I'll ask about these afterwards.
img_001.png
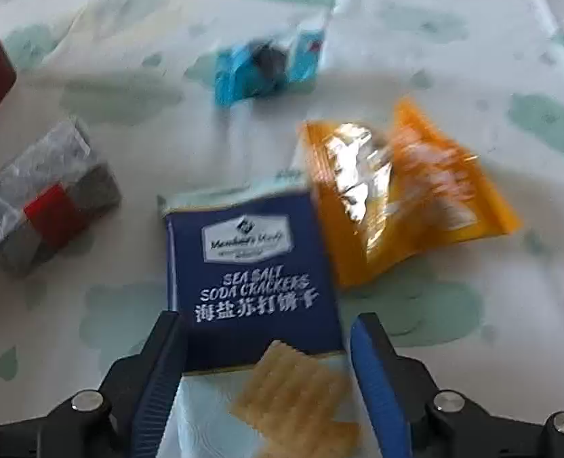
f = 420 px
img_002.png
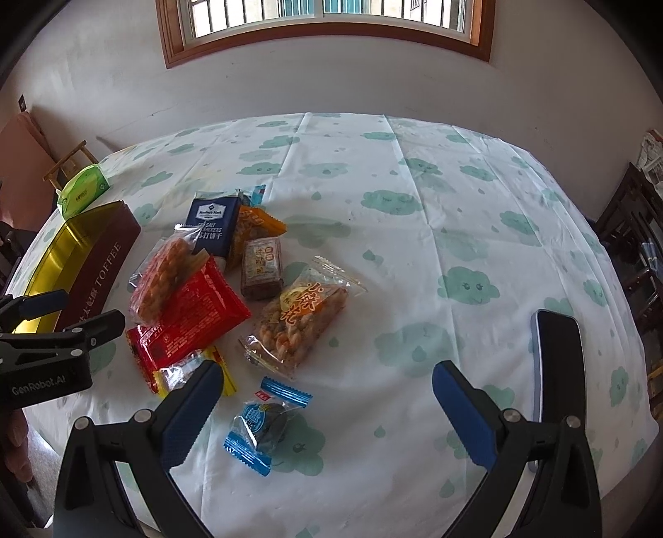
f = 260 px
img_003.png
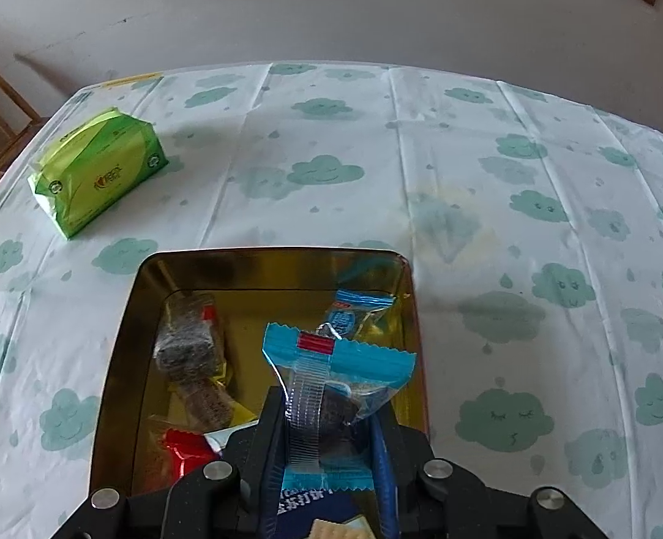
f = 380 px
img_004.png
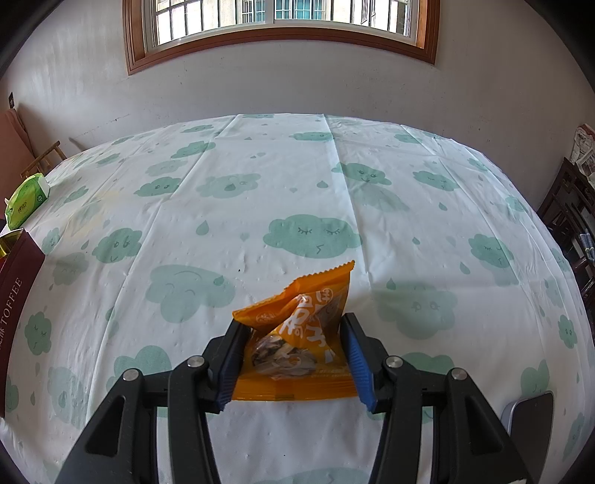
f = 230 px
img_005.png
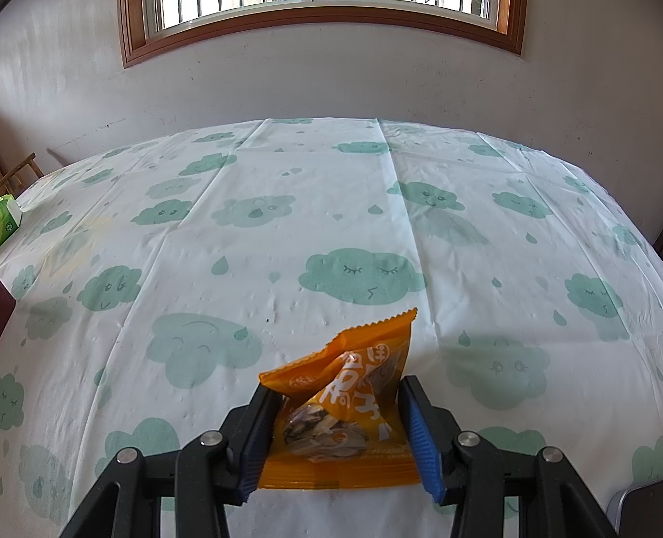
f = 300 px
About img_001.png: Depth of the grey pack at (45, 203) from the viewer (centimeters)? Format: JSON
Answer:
{"result_cm": 13.4}
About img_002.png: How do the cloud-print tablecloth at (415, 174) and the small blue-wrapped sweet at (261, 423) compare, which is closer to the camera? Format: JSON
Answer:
{"result": "small blue-wrapped sweet"}
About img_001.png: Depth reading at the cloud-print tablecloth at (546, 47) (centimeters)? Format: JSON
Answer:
{"result_cm": 23.7}
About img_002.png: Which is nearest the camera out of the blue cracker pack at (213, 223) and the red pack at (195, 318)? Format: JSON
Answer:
{"result": "red pack"}
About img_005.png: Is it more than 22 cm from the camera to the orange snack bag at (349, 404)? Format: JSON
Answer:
{"result": false}
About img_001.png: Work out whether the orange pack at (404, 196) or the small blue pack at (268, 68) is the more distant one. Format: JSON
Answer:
{"result": "small blue pack"}
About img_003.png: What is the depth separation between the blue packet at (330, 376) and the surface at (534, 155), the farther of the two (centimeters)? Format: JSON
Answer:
{"result_cm": 27.5}
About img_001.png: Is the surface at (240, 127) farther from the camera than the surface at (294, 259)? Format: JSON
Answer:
{"result": true}
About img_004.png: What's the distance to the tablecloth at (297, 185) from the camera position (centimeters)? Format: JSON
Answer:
{"result_cm": 21.5}
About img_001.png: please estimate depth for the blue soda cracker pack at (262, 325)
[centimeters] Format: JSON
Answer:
{"result_cm": 11.6}
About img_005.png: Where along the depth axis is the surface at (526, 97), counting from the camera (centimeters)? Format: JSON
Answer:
{"result_cm": 81.4}
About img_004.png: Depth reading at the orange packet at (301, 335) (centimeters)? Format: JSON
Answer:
{"result_cm": 9.3}
